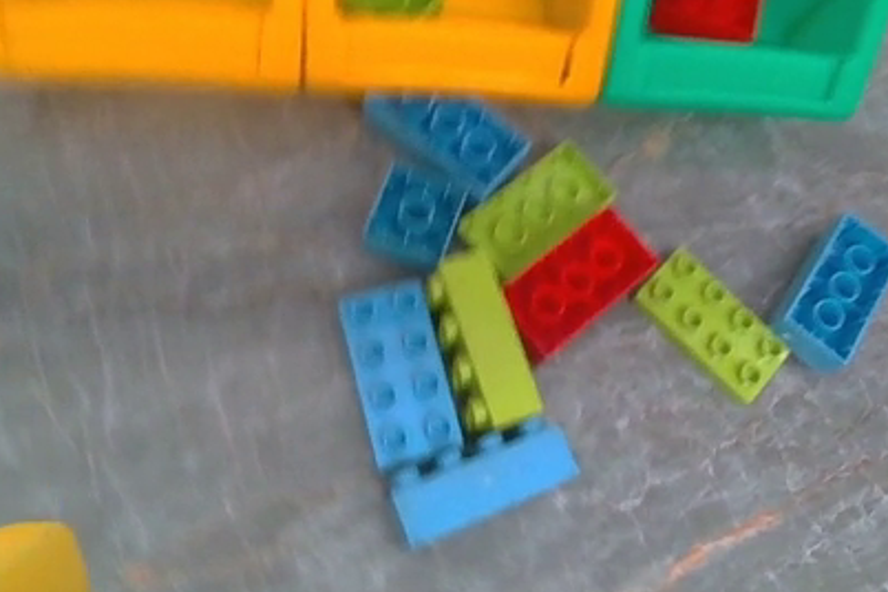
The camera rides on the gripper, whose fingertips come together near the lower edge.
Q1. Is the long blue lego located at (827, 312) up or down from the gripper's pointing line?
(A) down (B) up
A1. (A) down

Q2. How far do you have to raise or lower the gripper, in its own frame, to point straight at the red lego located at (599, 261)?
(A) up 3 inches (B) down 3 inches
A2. (B) down 3 inches

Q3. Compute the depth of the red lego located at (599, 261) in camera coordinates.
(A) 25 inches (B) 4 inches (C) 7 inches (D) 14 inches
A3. (D) 14 inches

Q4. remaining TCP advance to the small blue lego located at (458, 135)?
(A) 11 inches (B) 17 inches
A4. (A) 11 inches

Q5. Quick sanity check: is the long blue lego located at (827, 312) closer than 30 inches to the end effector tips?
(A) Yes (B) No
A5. (A) Yes

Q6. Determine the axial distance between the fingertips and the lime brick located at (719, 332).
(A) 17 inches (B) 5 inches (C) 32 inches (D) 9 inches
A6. (D) 9 inches

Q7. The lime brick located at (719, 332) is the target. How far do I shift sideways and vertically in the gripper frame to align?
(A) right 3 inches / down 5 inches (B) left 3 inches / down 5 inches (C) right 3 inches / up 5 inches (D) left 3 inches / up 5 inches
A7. (A) right 3 inches / down 5 inches

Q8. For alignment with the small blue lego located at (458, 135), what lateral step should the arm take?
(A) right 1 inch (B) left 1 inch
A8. (B) left 1 inch

